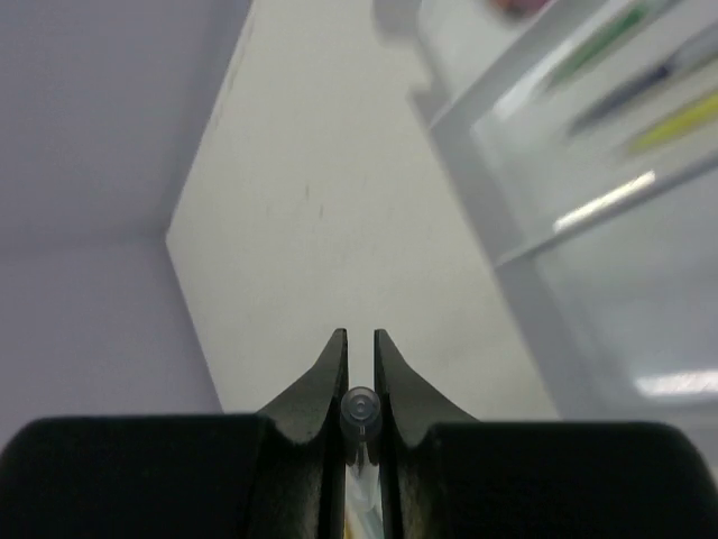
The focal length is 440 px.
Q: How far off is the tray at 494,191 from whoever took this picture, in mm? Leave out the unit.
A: 244
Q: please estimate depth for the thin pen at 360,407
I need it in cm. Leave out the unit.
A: 9.1
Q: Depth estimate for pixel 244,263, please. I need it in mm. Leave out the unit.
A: 571
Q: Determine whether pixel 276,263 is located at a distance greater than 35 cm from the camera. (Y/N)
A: Y
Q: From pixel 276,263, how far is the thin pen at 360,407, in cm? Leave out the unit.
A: 41.6
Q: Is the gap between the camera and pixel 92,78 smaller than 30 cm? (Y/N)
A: N
